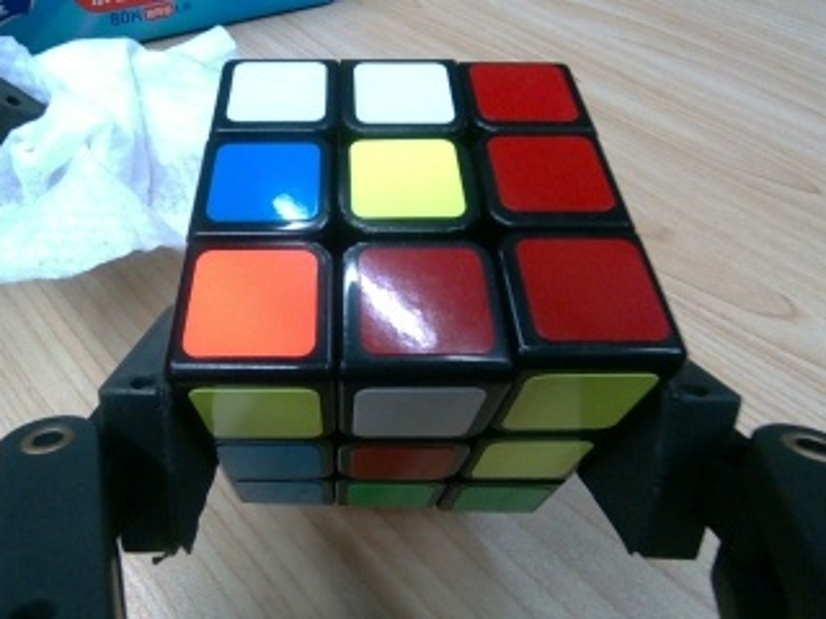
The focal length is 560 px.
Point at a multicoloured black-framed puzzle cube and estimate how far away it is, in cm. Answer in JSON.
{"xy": [427, 341], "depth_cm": 5.5}
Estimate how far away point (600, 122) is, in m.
0.212
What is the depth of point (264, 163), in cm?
6.9
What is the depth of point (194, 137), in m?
0.134
